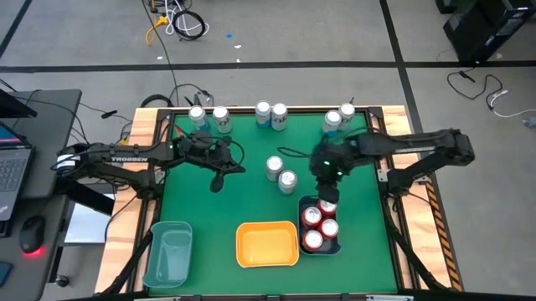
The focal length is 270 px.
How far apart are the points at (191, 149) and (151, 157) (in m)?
0.11
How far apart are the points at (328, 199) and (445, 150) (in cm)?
31.3
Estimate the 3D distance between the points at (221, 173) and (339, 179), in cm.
36.6
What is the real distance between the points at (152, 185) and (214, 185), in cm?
25.4
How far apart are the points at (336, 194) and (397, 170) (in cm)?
28.9
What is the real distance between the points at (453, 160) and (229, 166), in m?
0.62
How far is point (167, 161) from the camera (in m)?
0.78
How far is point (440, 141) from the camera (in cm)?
64.0
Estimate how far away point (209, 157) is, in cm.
83.5
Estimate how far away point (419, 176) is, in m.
0.83
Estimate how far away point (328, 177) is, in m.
0.79
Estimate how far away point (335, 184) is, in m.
0.80
